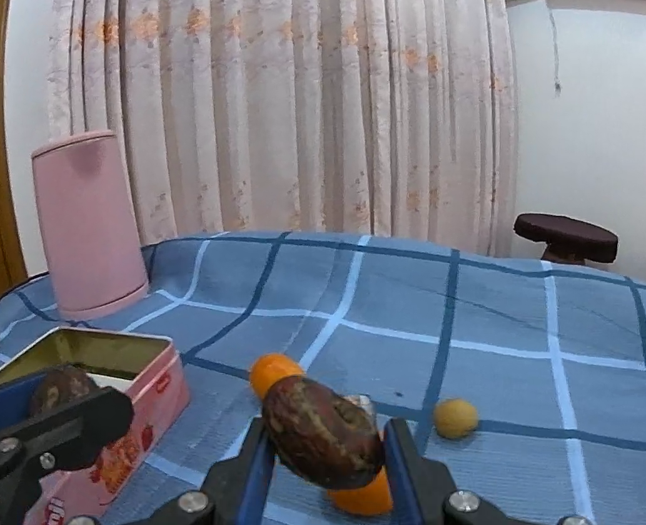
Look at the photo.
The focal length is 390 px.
What's the camera depth reading for the surface at (72, 204), in centimetres? Digits only.
Answer: 38.5
Find the depth of the surface at (239, 341). Answer in centimetres. Digits only.
Answer: 34.5
What's the z-distance of the surface at (439, 167) from the camera, in centimetres? Digits only.
Answer: 187.7
Work out how far the surface at (384, 310) is from the camera's viewpoint. Answer in centimetres. Digits only.
Answer: 37.1
Could you estimate how far the surface at (175, 40) is from the camera, in centimetres? Digits only.
Answer: 99.9
Q: distance between the surface at (439, 167) and the surface at (72, 204), in centimetres? Digits only.
Answer: 178.6
Under 15 cm from the camera, the surface at (477, 498)? True or false?
Answer: True.
